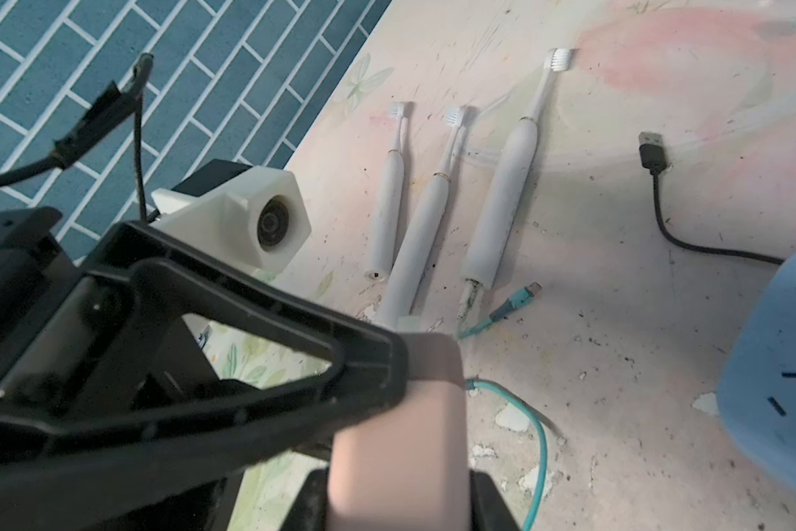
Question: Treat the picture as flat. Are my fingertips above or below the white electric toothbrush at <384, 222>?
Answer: below

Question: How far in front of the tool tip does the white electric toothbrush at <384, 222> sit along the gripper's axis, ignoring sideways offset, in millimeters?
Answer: 327 millimeters

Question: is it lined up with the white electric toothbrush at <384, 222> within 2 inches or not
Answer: no

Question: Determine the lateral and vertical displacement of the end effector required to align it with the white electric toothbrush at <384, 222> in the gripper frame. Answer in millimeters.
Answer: 6 millimeters left, 97 millimeters down

